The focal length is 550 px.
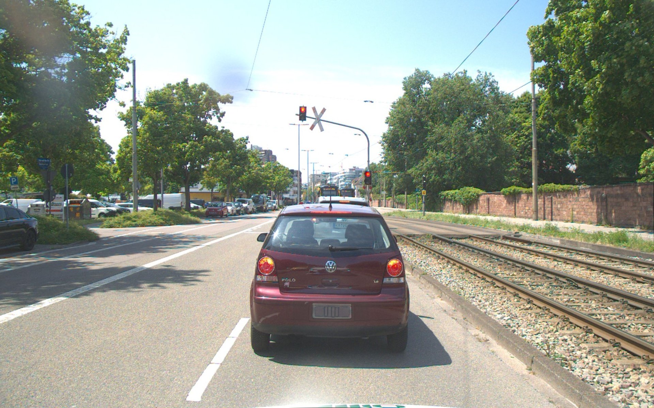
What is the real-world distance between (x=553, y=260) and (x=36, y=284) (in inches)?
478

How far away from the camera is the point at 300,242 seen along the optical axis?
18.2ft

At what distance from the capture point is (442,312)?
7751mm

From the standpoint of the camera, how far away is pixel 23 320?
680cm

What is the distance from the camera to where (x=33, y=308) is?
7527 millimetres

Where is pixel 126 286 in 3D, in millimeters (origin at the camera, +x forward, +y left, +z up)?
(9565, 3572, -1427)

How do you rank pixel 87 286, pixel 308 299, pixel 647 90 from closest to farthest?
pixel 308 299
pixel 87 286
pixel 647 90

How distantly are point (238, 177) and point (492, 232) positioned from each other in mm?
51412

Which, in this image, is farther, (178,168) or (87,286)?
(178,168)

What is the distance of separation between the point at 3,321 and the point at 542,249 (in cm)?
1621

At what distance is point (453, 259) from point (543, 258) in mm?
2711

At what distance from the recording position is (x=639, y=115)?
23826mm

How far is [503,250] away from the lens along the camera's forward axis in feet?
57.6

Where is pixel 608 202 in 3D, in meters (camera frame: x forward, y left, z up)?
(28.52, -14.30, -0.07)

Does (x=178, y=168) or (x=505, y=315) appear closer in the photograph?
(x=505, y=315)

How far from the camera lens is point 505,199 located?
44662mm

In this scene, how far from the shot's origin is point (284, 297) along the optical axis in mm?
5127

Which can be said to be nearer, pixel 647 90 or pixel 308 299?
pixel 308 299

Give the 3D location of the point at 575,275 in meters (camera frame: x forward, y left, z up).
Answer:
(10.59, -4.68, -1.38)

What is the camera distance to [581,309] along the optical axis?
27.0 ft

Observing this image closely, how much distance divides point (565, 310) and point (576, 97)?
69.5ft

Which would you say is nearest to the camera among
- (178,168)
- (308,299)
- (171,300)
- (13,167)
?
(308,299)

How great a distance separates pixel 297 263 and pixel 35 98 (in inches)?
717
